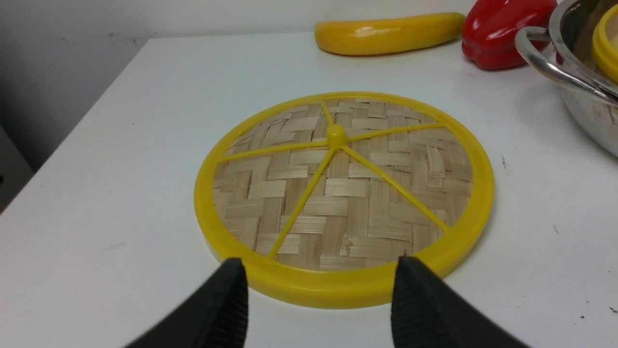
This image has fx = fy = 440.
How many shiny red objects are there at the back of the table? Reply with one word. One
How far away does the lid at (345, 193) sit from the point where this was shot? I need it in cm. 29.2 centimeters
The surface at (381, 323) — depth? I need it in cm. 24.8 centimeters
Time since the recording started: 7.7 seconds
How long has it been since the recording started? It has been 7.7 seconds since the recording started.
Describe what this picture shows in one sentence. A round woven lid with a yellow rim lies on a white table, with a long yellow item, a shiny red item and part of a metal container behind it, and two dark gripper fingers at the bottom edge.
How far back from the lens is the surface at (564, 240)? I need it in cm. 28.2 centimeters
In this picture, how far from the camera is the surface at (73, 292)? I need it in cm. 27.5 centimeters
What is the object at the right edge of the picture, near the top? It is a silver metal container with a handle, only partly in view.
